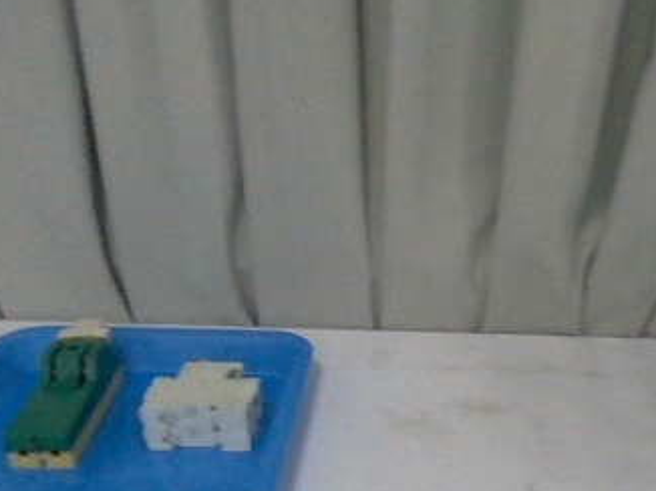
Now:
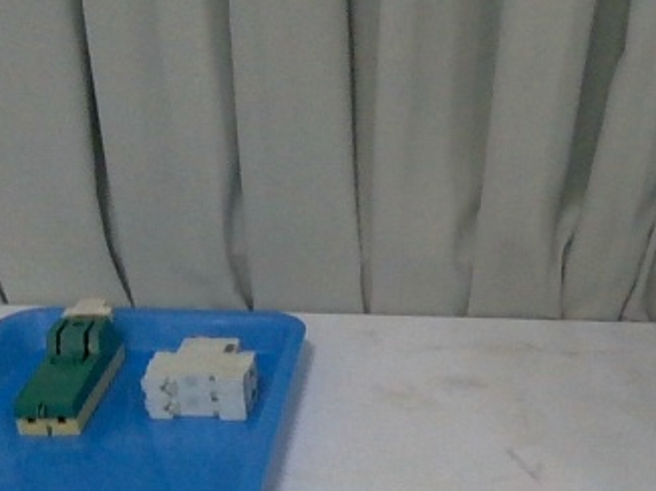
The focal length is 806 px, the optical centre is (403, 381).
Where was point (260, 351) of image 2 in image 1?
[265, 374]
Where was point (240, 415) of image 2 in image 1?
[244, 446]
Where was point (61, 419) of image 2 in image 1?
[54, 452]
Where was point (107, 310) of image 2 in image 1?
[104, 332]
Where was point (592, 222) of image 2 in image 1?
[616, 236]
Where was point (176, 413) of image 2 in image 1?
[176, 444]
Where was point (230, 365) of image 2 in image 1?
[232, 393]
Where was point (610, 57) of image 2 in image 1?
[638, 61]
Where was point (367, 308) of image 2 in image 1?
[377, 324]
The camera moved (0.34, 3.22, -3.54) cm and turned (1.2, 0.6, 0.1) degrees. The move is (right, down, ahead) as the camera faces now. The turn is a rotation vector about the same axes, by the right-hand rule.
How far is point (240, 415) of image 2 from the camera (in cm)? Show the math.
Match in image 1: (244, 446)
Lens distortion: small
Without the rotation = (244, 446) rotated by (-1.2, -0.6, -0.1) degrees = (235, 463)
Parallax in y = 463 - 415 = 48 px
Pixels from centre = 463 - 381 = 82 px
Depth = (focal length * move down - pixels from centre * move ahead) / parallax = (806 * 3.22 - 82 * (-3.54)) / 48 = (2595.32 - (-290.28)) / 48 = 2885.6 / 48 = 60.1 cm
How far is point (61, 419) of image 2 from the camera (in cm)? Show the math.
Match in image 1: (54, 452)
Lens distortion: small
Without the rotation = (54, 452) rotated by (-1.2, -0.6, -0.1) degrees = (43, 470)
Parallax in y = 470 - 419 = 51 px
Pixels from centre = 470 - 381 = 89 px
Depth = (focal length * move down - pixels from centre * move ahead) / parallax = (806 * 3.22 - 89 * (-3.54)) / 51 = (2595.32 - (-315.06)) / 51 = 2910.38 / 51 = 57.1 cm
